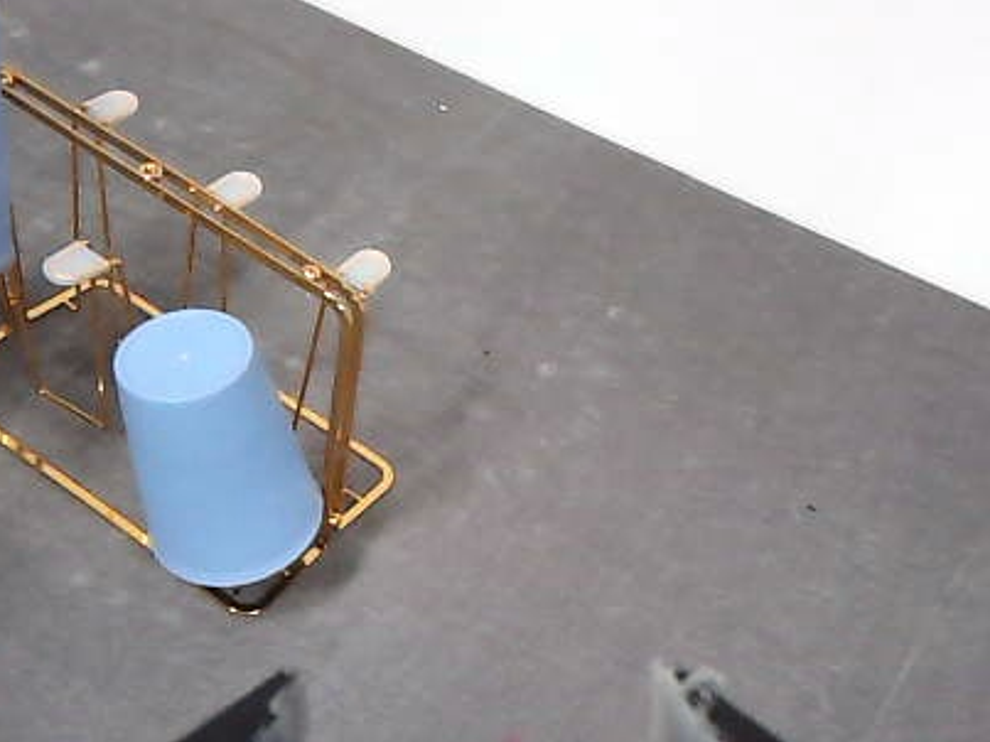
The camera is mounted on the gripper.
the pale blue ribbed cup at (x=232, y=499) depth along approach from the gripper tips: 314 millimeters.
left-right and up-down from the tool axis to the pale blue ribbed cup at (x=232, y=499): Left 112 millimeters, down 101 millimeters.
